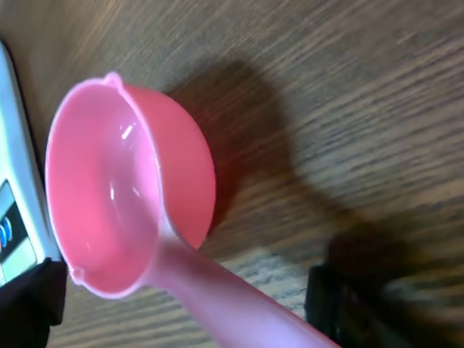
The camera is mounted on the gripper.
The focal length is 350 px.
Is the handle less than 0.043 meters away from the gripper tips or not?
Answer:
Yes
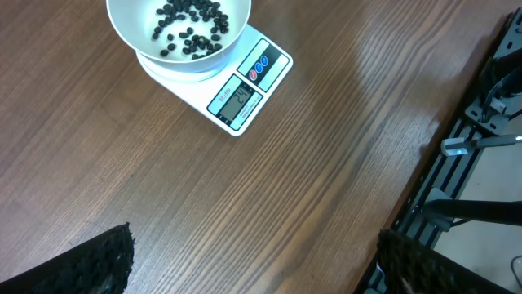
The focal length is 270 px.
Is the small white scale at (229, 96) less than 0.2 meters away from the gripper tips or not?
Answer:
No
